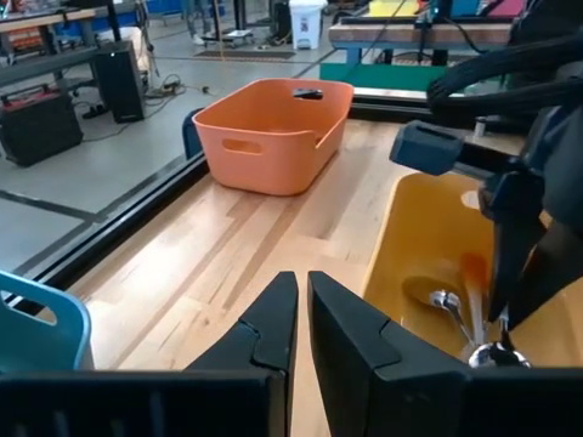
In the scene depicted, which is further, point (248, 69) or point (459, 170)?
point (248, 69)

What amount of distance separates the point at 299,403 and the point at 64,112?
10.342ft

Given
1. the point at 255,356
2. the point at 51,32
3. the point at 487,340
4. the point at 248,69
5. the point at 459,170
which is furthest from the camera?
the point at 248,69

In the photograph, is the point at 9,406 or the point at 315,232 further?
the point at 315,232

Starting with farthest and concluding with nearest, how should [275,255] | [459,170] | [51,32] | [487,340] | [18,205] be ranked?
[51,32], [18,205], [275,255], [487,340], [459,170]

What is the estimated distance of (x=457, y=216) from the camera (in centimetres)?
29.4

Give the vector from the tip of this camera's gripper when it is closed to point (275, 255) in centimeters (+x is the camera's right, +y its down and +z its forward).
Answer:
(-1.8, 1.3, 24.2)

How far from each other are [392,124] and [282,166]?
0.28m

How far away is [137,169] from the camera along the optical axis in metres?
2.54

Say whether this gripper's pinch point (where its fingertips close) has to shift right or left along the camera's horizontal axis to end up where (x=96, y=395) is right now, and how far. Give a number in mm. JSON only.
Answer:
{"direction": "left", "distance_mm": 20}

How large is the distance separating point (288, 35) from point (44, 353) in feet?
18.95

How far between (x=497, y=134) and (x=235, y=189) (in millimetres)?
380

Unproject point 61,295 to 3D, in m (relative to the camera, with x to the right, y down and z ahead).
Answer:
(-0.121, 0.041, 0.199)

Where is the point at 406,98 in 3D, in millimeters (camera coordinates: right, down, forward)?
(189, -198, 663)

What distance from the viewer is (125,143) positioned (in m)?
2.92

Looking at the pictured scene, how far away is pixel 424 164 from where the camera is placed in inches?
8.33

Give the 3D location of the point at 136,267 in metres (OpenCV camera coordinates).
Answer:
(-0.137, 0.044, 0.340)

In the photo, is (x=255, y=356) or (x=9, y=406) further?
(x=255, y=356)

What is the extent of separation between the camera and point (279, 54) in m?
5.09

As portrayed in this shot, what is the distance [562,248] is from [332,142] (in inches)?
12.03

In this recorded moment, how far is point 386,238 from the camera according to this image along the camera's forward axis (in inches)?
9.84

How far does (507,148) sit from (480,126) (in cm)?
5.6

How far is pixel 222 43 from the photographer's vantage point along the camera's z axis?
5.33 meters

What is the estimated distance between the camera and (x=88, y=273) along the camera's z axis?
335mm

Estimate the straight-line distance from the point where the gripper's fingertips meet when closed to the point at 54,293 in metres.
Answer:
0.16

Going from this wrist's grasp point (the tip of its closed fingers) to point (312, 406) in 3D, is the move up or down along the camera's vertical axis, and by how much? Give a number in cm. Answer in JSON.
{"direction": "down", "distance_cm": 9.1}

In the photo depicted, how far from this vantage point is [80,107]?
350.5 cm
